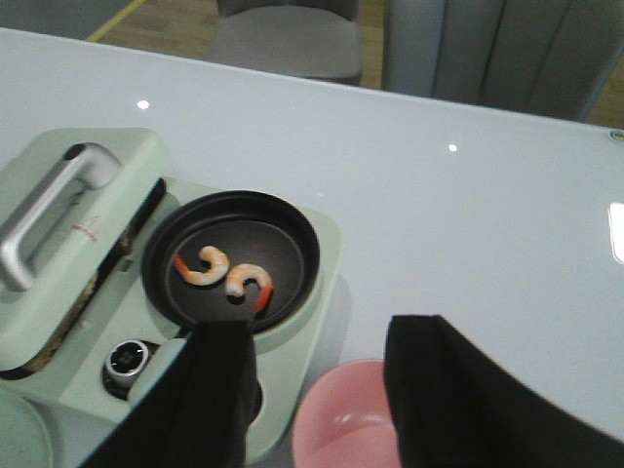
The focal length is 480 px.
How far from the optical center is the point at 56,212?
1.382ft

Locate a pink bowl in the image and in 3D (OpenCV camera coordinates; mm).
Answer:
(341,410), at (26, 149, 382)

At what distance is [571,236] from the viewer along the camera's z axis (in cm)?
56.3

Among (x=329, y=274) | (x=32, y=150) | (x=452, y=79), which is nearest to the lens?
(x=329, y=274)

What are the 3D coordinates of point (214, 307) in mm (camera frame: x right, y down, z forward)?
(-85, 76, 433)

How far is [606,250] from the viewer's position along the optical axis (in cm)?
55.0

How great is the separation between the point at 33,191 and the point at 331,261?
0.854 feet

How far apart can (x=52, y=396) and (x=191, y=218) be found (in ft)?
0.64

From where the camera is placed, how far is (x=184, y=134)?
2.269 ft

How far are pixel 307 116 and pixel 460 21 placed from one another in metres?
0.57

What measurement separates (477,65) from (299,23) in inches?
25.11

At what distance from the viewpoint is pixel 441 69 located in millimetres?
1154

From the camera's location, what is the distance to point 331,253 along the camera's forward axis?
1.552 feet

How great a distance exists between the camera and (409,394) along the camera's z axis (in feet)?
0.28

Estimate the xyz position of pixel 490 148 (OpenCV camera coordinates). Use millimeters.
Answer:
(252, -103, 669)

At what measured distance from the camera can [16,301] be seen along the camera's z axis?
35.5cm

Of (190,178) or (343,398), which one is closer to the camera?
(343,398)

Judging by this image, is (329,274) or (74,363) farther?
(329,274)
